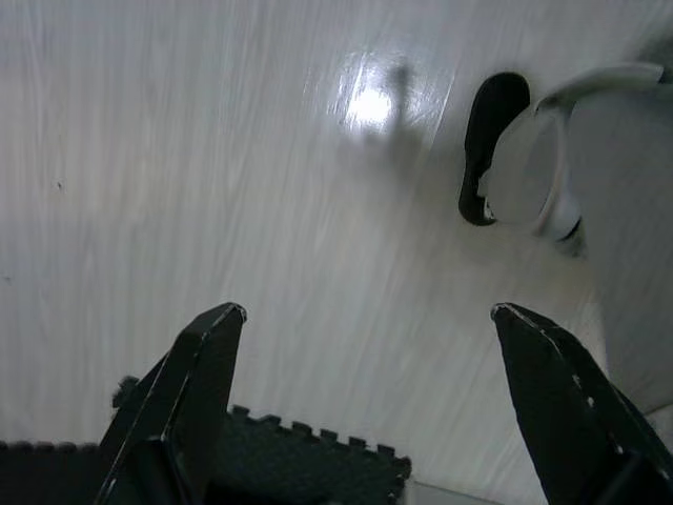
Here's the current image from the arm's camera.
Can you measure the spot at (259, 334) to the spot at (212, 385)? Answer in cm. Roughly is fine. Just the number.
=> 58
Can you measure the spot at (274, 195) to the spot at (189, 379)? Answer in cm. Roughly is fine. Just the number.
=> 52
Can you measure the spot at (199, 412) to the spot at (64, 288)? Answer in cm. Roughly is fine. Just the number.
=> 70
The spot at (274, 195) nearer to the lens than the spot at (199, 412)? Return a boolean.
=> False
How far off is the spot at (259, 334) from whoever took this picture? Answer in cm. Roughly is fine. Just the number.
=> 66
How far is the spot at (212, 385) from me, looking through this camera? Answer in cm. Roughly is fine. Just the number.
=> 9
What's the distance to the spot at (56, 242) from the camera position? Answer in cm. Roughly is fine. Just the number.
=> 63
